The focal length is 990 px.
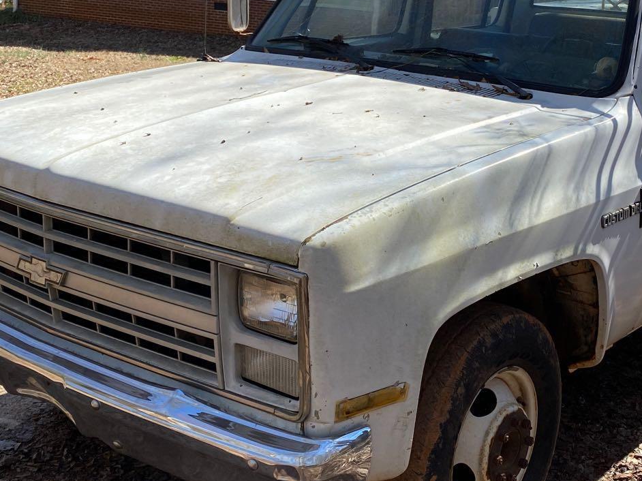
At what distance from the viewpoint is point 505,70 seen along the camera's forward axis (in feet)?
12.5

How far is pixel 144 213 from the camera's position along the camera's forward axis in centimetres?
284

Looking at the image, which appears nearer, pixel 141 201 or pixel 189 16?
pixel 141 201

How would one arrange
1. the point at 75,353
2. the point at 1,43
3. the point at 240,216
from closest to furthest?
1. the point at 240,216
2. the point at 75,353
3. the point at 1,43

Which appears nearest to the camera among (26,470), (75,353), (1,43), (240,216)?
(240,216)

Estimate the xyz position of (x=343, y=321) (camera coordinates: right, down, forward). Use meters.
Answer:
(0.06, 0.21, 2.57)

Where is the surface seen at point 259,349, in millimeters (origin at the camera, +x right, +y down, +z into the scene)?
(-157, 284, 2690)

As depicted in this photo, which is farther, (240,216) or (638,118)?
(638,118)

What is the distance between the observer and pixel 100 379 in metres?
2.98

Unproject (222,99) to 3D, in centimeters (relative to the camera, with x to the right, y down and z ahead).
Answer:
(-36, -53, 376)

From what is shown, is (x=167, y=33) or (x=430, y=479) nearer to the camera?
(x=430, y=479)

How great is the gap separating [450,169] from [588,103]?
92 centimetres

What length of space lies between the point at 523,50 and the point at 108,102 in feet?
5.27

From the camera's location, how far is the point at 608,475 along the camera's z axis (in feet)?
12.8

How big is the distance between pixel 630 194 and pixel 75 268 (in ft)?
6.18

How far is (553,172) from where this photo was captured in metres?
3.16

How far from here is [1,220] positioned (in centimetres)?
333

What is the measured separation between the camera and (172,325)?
2.86m

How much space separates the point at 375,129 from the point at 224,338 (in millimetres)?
937

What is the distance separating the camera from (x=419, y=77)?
3926 millimetres

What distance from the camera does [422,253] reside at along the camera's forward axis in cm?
272

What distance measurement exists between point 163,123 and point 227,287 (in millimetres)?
971

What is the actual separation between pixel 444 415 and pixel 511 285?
56 centimetres
